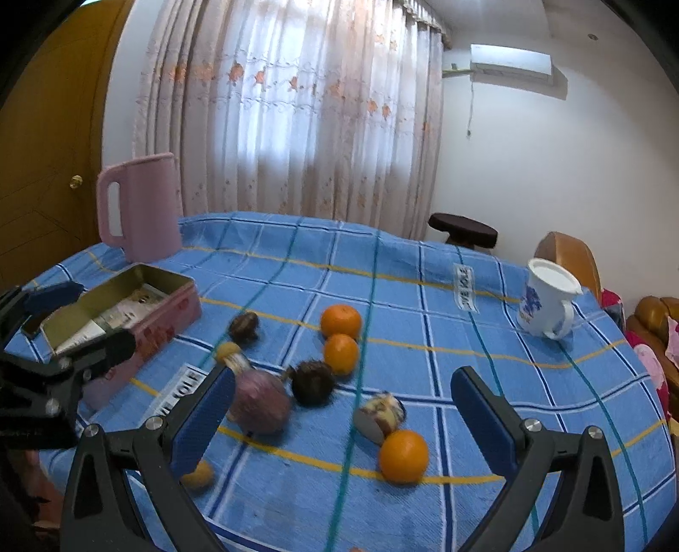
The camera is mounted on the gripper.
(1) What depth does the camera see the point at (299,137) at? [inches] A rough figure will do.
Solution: 48 in
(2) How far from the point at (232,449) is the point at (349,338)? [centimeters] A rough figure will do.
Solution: 15 cm
